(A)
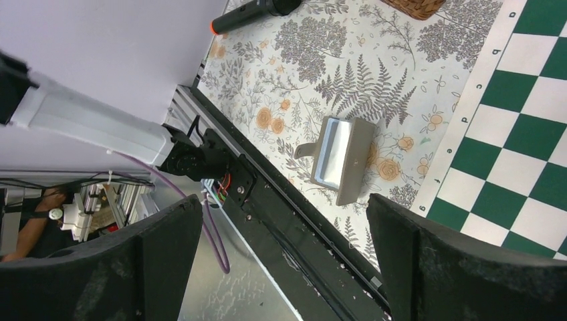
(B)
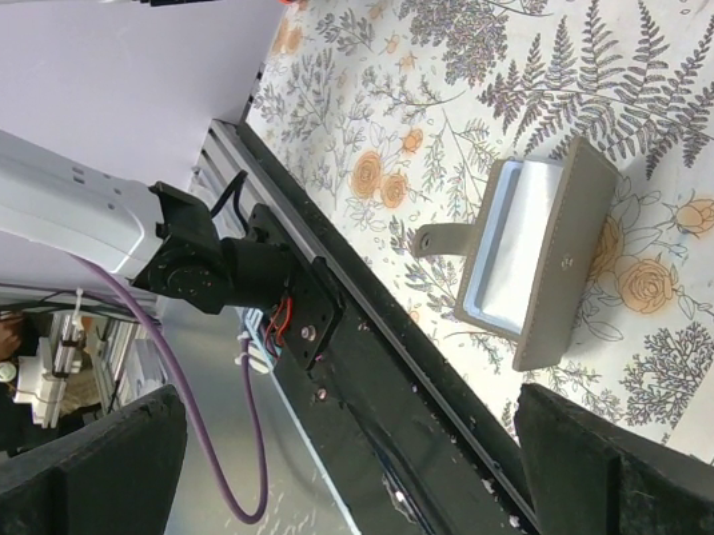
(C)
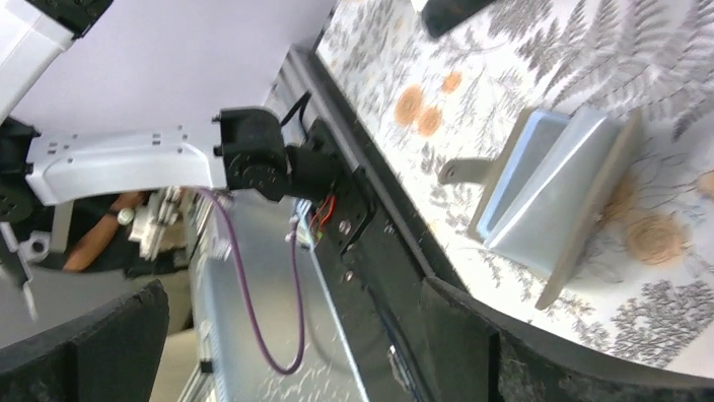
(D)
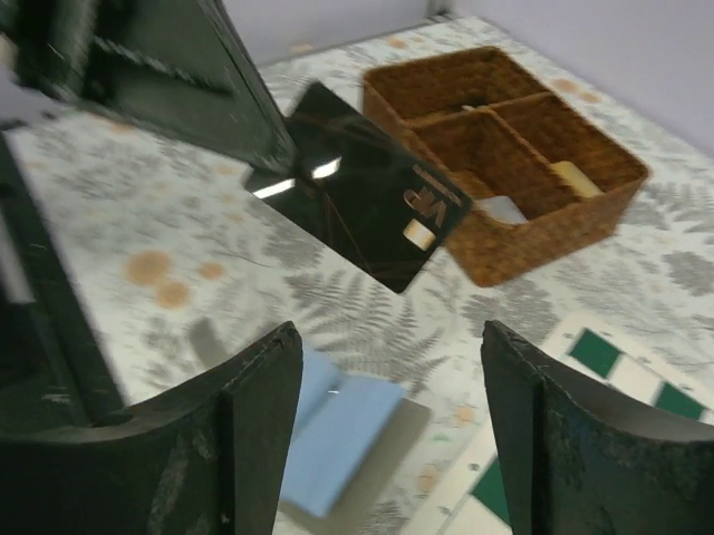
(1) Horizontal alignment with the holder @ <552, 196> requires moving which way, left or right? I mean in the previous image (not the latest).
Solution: right
